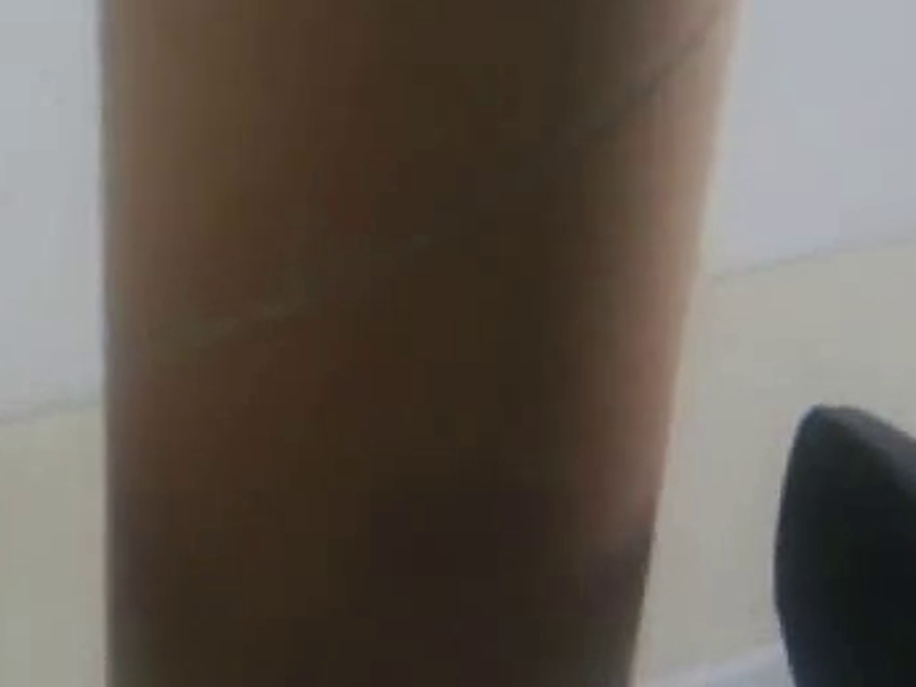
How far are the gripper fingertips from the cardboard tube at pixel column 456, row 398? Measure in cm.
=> 2.6 centimeters
